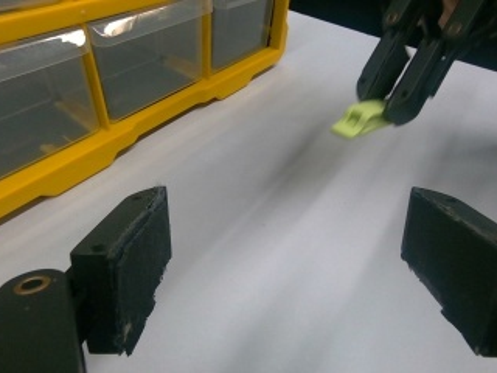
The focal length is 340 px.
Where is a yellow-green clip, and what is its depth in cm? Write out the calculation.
Pixel: (361, 120)
Opposite edges: (354, 104), (363, 134)
Size in the image = sqrt((363 - 354)^2 + (134 - 104)^2) = 31 px
Real size: about 1.6 cm
Depth = focal length * real size / size in the image = 340 * 1.6 / 31 = 17.5 cm
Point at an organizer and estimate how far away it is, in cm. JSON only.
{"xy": [62, 76], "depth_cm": 22.6}
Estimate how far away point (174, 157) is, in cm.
29.4
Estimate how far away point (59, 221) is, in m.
0.235
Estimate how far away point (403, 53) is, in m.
0.182
